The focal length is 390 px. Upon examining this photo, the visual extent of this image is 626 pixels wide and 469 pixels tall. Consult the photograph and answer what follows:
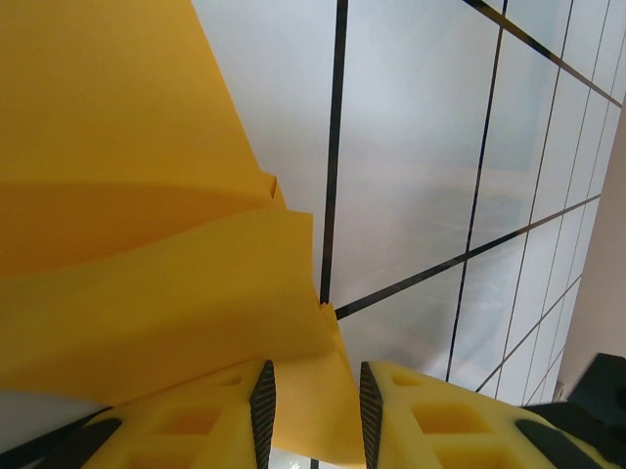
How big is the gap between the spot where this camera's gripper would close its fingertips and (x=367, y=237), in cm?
4.5

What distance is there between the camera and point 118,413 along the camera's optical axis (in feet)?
0.216

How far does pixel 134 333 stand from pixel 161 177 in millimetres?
28

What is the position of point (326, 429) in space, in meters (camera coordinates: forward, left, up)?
(0.110, -0.004, -0.055)

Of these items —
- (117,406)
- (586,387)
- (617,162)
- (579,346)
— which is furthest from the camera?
(579,346)

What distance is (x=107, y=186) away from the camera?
6.1cm

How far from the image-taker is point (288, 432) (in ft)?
0.339

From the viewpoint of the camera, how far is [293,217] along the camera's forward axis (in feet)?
0.277

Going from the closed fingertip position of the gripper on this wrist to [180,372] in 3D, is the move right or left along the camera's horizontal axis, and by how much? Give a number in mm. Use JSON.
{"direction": "left", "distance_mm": 27}

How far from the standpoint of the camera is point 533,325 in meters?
0.329

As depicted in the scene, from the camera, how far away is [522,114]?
198mm

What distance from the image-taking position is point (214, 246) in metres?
0.074

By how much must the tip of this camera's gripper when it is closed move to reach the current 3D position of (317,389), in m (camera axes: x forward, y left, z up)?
(0.012, 0.000, -0.008)

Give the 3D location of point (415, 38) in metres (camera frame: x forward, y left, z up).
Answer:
(0.114, -0.031, 0.059)

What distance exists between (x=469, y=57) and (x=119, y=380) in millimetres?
150

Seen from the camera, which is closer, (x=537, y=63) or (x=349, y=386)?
(x=349, y=386)

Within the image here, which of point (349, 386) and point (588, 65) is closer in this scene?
point (349, 386)

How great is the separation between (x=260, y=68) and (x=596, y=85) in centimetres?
34.6

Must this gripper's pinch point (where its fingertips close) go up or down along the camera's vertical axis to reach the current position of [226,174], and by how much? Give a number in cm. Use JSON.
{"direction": "up", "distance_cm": 4.6}

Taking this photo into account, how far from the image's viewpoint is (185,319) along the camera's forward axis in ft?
0.240

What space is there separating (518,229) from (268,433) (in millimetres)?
206

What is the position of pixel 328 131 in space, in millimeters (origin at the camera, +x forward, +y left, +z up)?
(96, -4, 26)

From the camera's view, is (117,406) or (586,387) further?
(586,387)

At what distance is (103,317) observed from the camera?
64mm

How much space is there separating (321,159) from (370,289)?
4.9 cm

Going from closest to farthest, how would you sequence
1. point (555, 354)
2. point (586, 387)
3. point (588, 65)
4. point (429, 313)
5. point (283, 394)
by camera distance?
point (283, 394) → point (586, 387) → point (429, 313) → point (588, 65) → point (555, 354)
